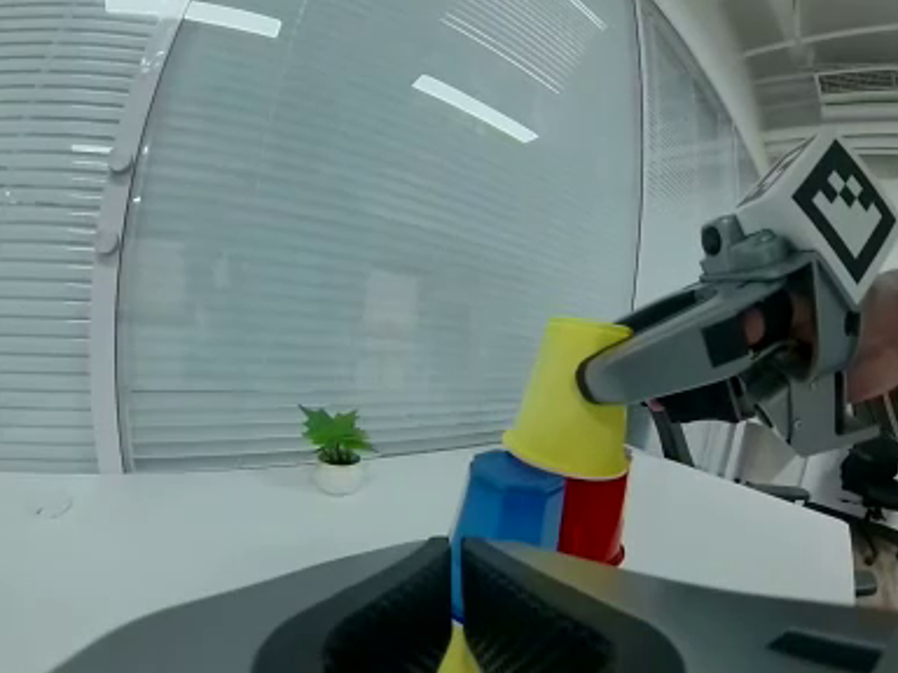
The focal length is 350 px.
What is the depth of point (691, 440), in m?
1.525
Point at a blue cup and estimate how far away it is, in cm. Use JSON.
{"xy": [510, 501], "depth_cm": 14.8}
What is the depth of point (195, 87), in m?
0.318
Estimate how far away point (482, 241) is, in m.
0.610
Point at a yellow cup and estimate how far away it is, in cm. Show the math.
Position in the image: (564, 433)
Opposite edges: (562, 476), (584, 321)
Apparent span = √((584 - 562)² + (476 - 321)²) = 157 px
Physical span ≈ 7.9 cm
Distance = focal length × physical span / apparent span = 350 × 7.9 / 157 = 17.6 cm
